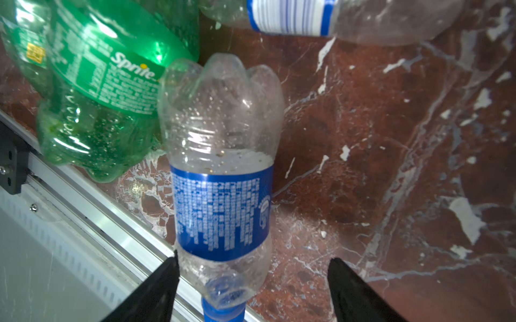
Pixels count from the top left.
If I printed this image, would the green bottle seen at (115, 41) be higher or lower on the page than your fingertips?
higher

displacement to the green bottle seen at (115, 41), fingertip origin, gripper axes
left by 5.4 centimetres, up by 9.5 centimetres and forward by 2.6 centimetres

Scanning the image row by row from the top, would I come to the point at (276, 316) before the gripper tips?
no

